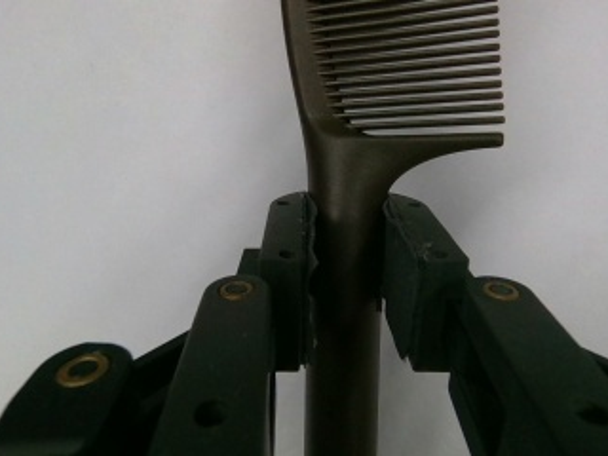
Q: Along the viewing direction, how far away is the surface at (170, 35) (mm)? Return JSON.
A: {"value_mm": 171}
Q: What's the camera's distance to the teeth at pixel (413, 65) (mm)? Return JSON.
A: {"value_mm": 96}
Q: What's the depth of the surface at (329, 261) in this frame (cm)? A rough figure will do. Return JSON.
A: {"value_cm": 10}
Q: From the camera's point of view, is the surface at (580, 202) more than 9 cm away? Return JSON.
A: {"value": true}
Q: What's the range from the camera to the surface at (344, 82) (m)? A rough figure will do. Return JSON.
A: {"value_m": 0.10}
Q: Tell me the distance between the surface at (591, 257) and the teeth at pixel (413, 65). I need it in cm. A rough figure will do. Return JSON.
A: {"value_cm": 8}
